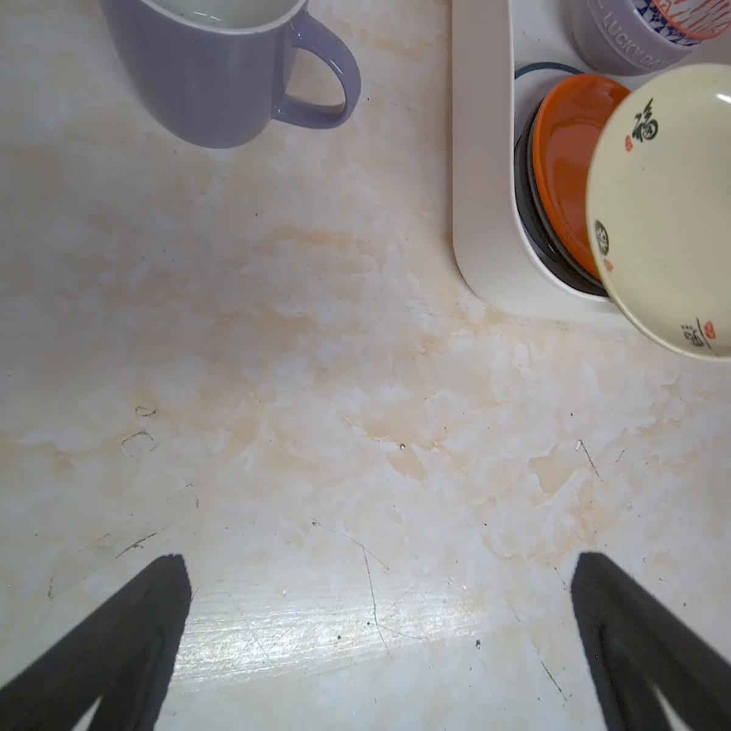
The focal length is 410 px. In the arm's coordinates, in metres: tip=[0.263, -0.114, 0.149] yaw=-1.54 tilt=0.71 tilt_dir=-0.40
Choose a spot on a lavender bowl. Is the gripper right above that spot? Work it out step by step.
Lavender bowl: at (627, 43)
Spot straight below the gripper: (284, 495)
Gap right in the picture ≈ 0.236 m
Gap up in the picture ≈ 0.298 m
Picture right, in the arm's axes = (cos(yaw), sin(yaw)) = (cos(-1.54), sin(-1.54)) = (0.031, -1.000)
Picture up, in the arm's axes = (-sin(yaw), cos(yaw)) = (1.000, 0.031)
Move = gap right · picture right + gap up · picture up = 0.236 · (0.031, -1.000) + 0.298 · (1.000, 0.031) = (0.305, -0.227) m
Goal = tip + move = (0.263, -0.114) + (0.305, -0.227) = (0.568, -0.341) m
Length of the move = √(0.305² + (-0.227)²) = 0.380 m
Lined up (within 0.02 m)? 0.380 ≥ 0.02, so no
